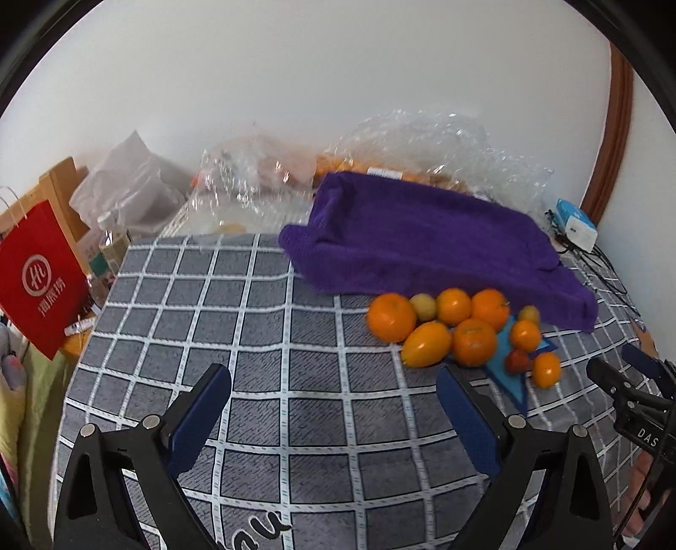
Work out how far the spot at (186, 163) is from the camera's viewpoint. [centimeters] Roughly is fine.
The camera is 46 cm from the spot at (186, 163).
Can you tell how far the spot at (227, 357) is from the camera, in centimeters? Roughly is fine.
19 cm.
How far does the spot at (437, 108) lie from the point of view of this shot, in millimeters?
About 379 mm from the camera.
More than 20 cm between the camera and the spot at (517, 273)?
Yes.
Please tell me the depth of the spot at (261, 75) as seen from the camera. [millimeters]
Approximately 342 mm.
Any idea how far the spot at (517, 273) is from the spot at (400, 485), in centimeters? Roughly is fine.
The distance is about 29 cm.
